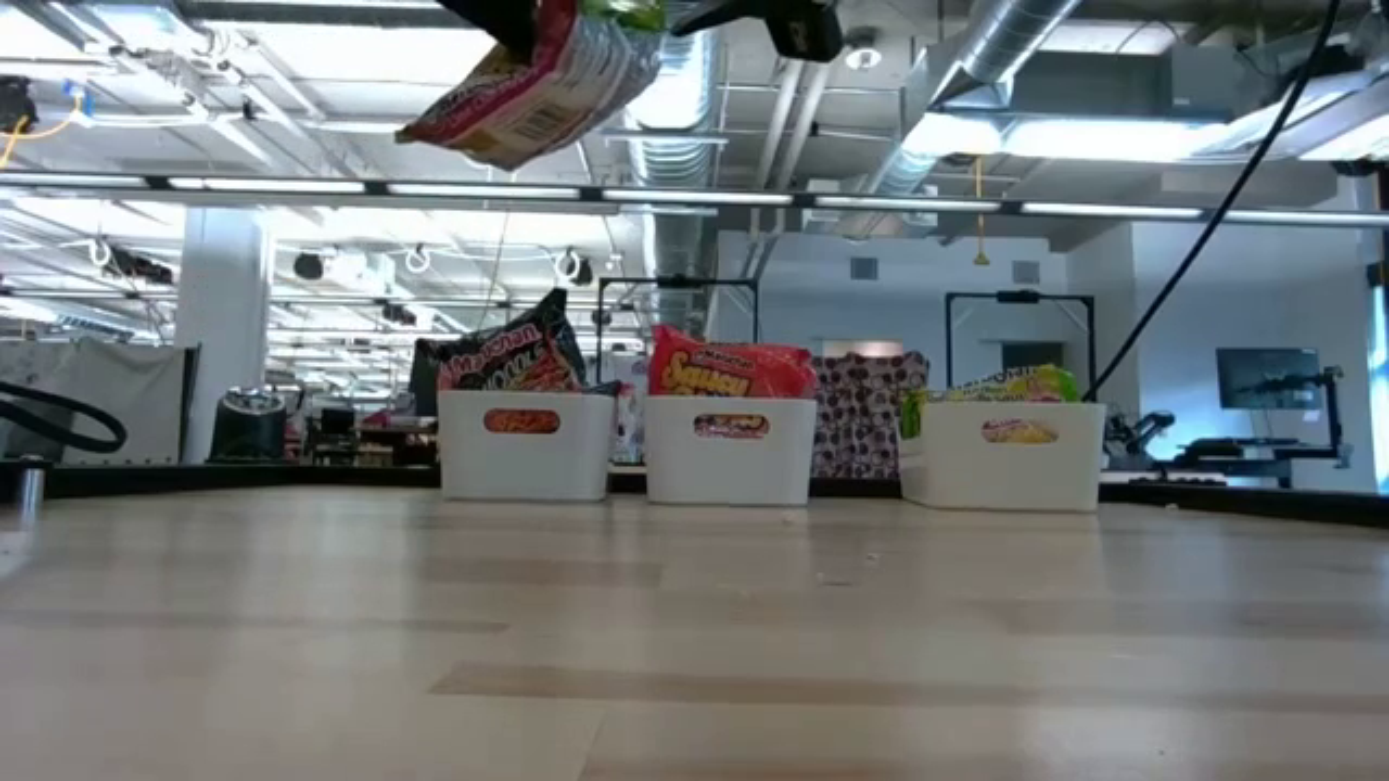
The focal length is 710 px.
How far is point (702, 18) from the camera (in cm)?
41.9
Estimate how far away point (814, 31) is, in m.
0.444
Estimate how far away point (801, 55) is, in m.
0.474
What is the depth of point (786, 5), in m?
0.426
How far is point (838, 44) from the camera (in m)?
0.456
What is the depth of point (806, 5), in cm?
45.9
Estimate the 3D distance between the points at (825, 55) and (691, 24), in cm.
9.3
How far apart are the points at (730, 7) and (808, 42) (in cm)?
7.8
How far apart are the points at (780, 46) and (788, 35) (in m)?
0.012
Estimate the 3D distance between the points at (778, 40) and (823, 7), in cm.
6.1
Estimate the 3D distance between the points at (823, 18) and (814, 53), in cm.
3.0
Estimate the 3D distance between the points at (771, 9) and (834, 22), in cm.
4.7
